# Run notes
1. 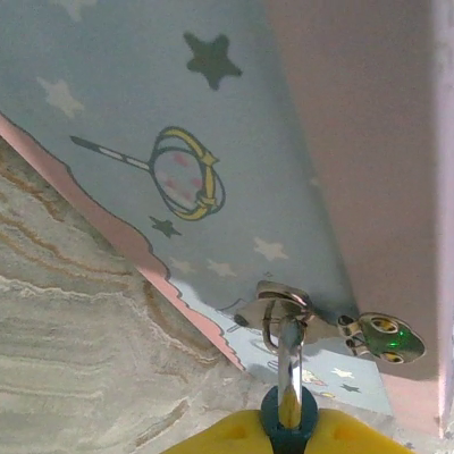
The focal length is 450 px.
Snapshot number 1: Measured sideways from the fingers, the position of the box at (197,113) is 0.4 inches left.
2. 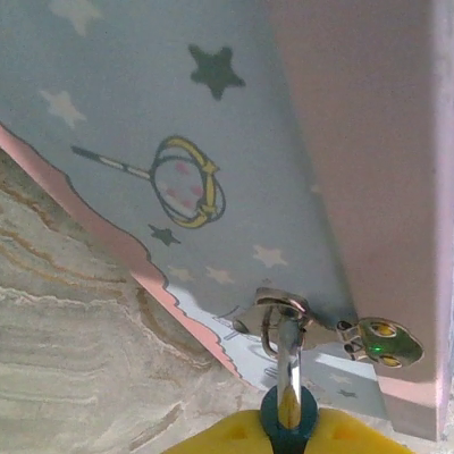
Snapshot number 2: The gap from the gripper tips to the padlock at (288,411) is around 0.6 inches.
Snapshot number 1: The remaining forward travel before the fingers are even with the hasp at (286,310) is 0.3 inches.
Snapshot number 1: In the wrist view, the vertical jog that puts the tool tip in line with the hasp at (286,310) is 1.1 inches up.
